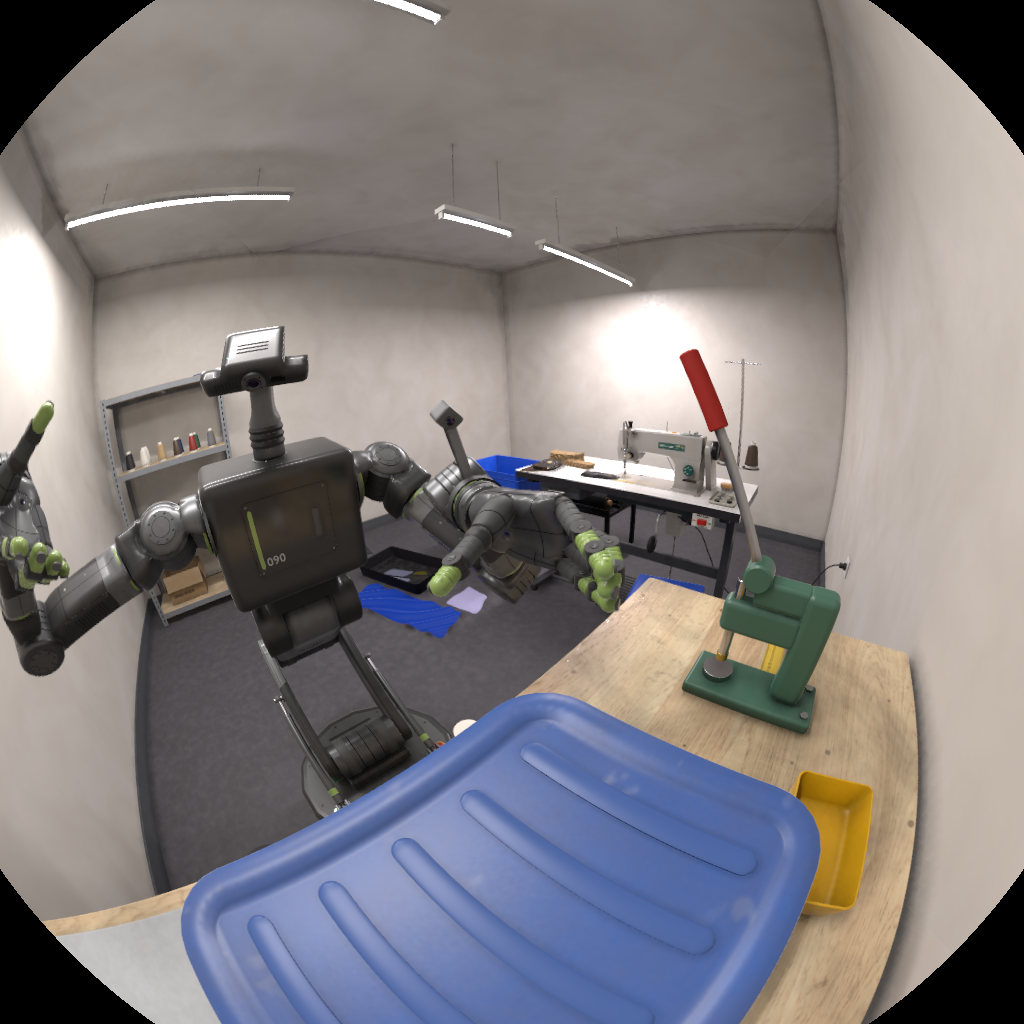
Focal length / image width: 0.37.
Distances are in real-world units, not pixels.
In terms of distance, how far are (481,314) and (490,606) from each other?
10.522 ft

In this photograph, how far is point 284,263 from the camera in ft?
7.200

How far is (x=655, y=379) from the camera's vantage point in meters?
3.061

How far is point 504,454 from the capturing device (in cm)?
451.6

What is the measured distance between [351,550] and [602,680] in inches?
19.83

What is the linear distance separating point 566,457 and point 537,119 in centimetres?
189.2

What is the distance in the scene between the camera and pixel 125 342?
4.761ft

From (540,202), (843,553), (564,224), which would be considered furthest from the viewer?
(564,224)

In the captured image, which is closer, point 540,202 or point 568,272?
point 540,202

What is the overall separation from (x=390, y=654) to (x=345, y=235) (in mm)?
2996

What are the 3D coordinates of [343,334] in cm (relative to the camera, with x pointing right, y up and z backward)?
(-145.3, 153.1, -277.5)

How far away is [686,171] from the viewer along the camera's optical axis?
1390 mm

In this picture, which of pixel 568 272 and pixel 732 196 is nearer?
pixel 732 196

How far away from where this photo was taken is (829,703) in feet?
1.231

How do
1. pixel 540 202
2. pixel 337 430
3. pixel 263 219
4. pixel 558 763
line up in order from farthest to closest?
pixel 337 430 → pixel 540 202 → pixel 263 219 → pixel 558 763

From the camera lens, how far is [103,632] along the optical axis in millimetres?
978

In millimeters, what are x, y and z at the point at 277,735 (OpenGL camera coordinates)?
(-999, -952, -1186)

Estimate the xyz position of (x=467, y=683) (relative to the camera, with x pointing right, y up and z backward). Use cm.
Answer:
(-20.0, -77.1, -156.6)

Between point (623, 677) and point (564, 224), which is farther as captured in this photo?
point (564, 224)

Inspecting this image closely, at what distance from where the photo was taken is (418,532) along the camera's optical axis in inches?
129.40

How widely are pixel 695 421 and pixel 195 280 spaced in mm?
4240

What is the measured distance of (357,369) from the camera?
296.1 cm

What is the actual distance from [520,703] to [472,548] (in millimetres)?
127
